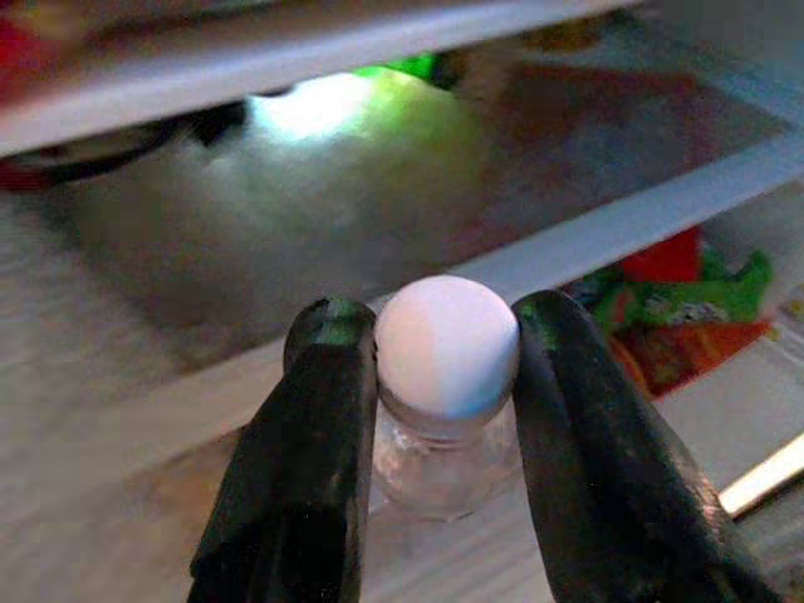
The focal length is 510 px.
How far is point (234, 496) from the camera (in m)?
0.061
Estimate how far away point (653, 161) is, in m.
0.362
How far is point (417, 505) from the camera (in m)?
0.110
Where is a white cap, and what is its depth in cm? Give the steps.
Pixel: (445, 333)
Edges: (447, 277), (447, 422)
Span in pixels = 422 − 277 = 145 px
Actual span ≈ 2.6 cm
Depth = focal length × actual span / span in pixels = 510 × 2.6 / 145 = 9.1 cm
